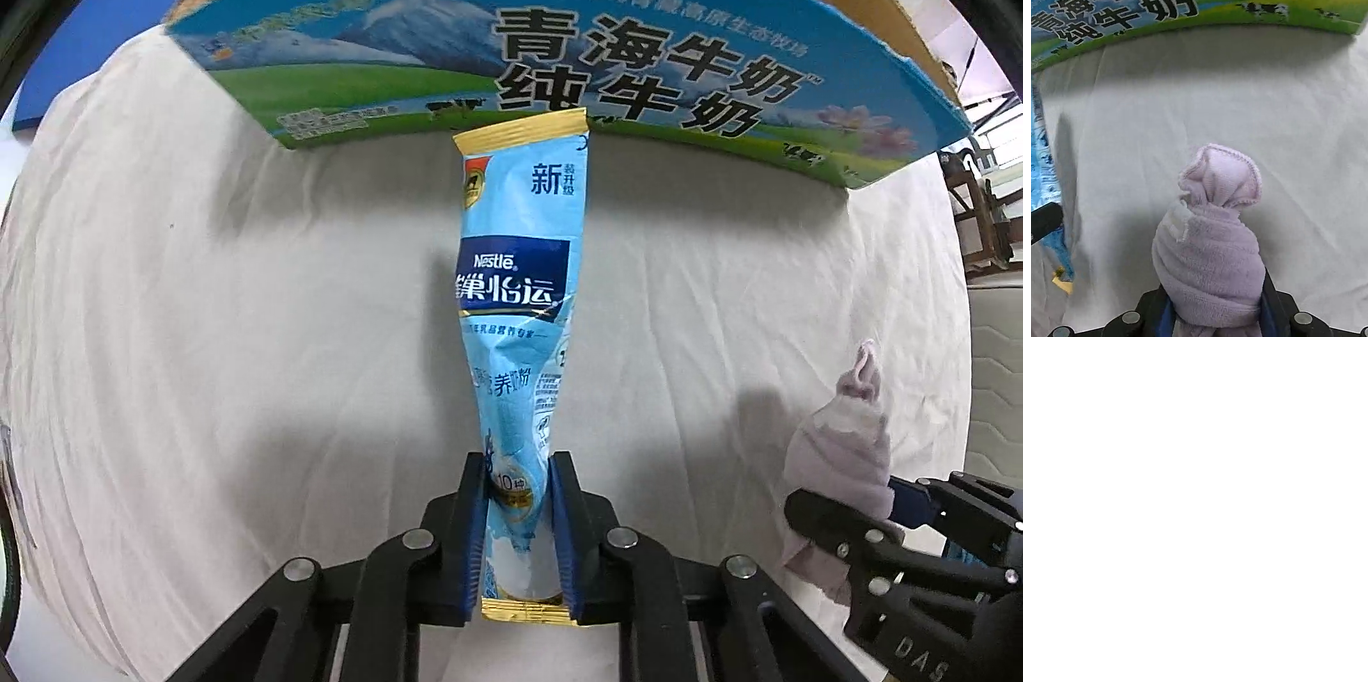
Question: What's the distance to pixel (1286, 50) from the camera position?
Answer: 16.6cm

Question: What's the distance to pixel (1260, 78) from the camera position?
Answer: 16.9cm

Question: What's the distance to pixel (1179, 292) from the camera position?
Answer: 9.1cm

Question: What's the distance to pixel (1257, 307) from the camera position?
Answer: 8.8cm

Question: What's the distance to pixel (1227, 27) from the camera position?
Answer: 17.9cm

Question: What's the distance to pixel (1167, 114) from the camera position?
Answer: 18.6cm

